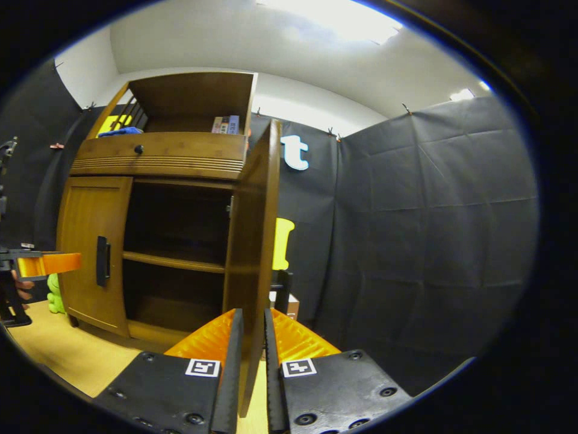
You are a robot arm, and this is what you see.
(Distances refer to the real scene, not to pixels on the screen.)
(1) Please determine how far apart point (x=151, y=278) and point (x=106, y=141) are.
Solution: roughly 681 millimeters
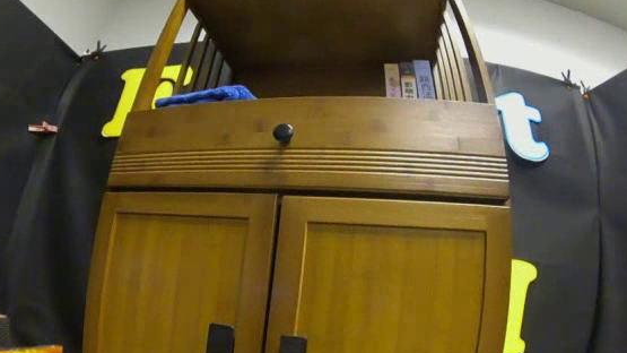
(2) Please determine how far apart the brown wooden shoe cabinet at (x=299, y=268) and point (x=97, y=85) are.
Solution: roughly 1187 millimeters
